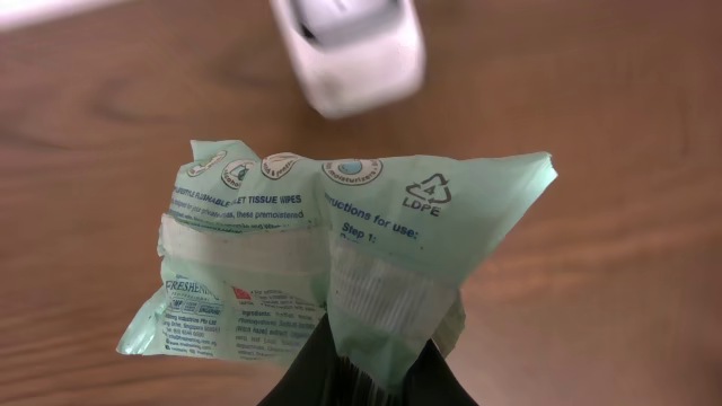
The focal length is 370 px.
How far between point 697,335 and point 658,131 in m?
0.153

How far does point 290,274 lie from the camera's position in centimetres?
10.6

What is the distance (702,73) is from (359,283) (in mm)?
359

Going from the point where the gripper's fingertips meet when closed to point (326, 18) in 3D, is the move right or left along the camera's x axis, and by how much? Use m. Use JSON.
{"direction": "left", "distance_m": 0.023}

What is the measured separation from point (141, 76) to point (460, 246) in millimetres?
324

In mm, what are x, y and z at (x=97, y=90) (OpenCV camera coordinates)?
(-221, -94, 300)

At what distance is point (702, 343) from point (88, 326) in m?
0.451

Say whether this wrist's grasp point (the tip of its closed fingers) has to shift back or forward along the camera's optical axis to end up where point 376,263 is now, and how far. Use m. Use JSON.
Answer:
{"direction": "back", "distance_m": 0.017}

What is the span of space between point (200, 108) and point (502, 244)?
261mm

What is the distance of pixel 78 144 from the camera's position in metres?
0.295

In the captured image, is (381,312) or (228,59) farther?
(228,59)

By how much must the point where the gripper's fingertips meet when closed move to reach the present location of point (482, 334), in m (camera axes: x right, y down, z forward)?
(0.087, 0.061, 0.170)

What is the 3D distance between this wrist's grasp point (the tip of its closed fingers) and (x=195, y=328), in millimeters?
58

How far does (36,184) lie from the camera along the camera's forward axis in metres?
0.292

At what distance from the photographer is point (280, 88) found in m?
0.295

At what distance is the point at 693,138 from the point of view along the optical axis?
0.279 metres

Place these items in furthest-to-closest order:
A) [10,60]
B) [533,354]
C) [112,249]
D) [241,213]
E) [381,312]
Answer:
[10,60] → [112,249] → [533,354] → [241,213] → [381,312]

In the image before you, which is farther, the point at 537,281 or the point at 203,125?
the point at 203,125

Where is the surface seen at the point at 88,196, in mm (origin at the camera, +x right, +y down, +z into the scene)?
(-220, -6, 289)

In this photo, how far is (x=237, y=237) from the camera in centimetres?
10.8

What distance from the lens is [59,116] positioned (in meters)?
0.298

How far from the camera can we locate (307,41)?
9.18 inches

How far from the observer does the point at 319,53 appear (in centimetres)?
23.4

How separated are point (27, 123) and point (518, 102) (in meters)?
0.399

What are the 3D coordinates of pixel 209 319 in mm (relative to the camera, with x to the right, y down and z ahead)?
(-50, 37, 118)

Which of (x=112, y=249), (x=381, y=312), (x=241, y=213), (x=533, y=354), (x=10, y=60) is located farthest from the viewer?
(x=10, y=60)

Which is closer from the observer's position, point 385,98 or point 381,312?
point 381,312
